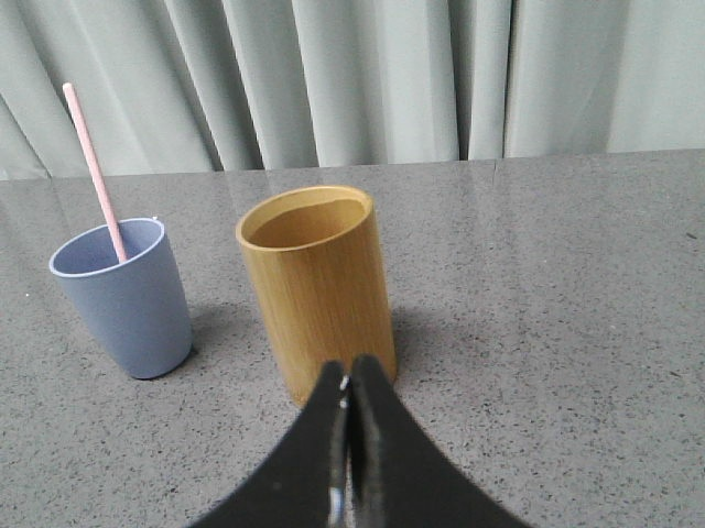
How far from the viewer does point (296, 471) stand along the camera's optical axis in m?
0.072

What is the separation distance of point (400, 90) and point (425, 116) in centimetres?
4.4

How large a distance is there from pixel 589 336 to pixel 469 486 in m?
0.346

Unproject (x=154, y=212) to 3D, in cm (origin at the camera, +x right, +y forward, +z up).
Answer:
(-24.5, 68.7, 4.9)

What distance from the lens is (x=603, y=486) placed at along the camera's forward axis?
282 millimetres

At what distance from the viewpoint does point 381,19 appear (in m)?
0.628

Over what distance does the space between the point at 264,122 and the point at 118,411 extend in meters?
0.451

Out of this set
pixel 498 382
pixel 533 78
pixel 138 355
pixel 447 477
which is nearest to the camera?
pixel 447 477

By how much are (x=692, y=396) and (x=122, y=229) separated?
0.397m

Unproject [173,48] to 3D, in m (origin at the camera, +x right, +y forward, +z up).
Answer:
(-0.230, 0.717, 0.266)

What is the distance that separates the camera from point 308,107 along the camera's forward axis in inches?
29.23

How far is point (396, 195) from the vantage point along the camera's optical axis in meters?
0.619

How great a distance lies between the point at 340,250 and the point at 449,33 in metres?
0.418

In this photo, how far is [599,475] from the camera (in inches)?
11.35

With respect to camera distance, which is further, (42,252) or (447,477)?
(42,252)

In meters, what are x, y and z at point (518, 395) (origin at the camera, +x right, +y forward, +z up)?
(0.106, 0.342, -0.091)

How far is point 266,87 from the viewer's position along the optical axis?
0.711 m

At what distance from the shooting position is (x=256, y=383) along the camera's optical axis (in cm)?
39.0

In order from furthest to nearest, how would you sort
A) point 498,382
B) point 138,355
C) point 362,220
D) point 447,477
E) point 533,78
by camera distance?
point 533,78
point 138,355
point 498,382
point 362,220
point 447,477

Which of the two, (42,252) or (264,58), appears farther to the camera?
(264,58)

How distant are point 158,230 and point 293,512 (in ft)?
1.194

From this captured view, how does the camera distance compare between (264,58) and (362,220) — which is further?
(264,58)

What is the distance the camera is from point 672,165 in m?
0.573
